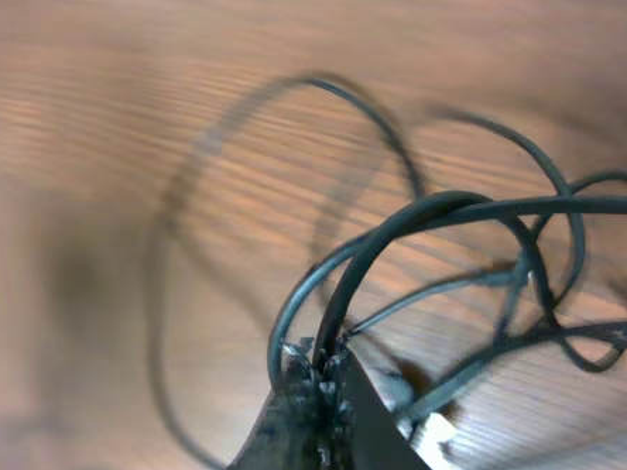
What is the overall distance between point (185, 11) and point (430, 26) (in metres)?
0.214

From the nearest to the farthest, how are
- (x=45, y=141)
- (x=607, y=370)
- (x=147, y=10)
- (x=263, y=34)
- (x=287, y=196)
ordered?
(x=607, y=370) < (x=287, y=196) < (x=263, y=34) < (x=147, y=10) < (x=45, y=141)

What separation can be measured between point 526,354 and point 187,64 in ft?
1.067

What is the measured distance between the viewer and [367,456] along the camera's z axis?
0.061 m

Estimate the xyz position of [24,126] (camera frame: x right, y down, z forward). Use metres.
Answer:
(-0.296, -0.111, 0.460)

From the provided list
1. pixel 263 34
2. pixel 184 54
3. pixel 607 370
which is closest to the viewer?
pixel 607 370

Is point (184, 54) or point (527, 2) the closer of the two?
point (527, 2)

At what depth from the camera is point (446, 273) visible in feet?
0.863

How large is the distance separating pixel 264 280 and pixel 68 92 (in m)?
0.294

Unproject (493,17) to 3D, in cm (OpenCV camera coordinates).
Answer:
(10.8, -13.0, 27.2)

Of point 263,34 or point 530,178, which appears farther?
point 263,34

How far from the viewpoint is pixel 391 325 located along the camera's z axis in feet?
0.891

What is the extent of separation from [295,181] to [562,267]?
0.169 meters

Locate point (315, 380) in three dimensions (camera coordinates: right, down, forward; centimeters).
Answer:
(0.0, 2.7, 8.7)

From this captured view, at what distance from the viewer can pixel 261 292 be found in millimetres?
312

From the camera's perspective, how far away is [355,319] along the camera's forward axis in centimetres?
28.2

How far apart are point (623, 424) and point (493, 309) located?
3.01 inches

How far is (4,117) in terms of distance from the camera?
478 millimetres

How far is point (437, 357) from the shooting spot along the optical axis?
259 mm

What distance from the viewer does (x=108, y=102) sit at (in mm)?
410

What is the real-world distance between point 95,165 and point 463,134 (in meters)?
0.314

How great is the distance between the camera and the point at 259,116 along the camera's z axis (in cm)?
33.5

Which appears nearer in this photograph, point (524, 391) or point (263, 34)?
point (524, 391)
